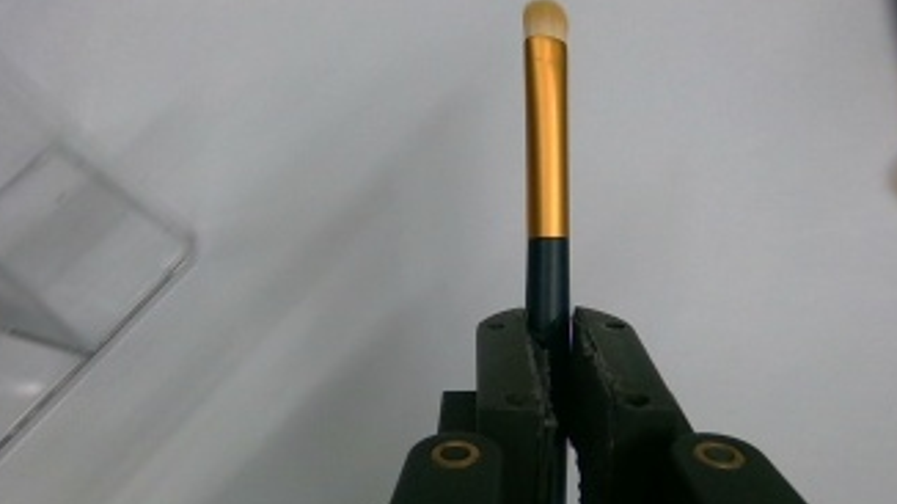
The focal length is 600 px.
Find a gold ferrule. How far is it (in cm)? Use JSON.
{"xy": [543, 50], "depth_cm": 8.9}
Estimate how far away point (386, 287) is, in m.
0.171
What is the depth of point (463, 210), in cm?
17.7
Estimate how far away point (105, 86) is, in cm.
18.2
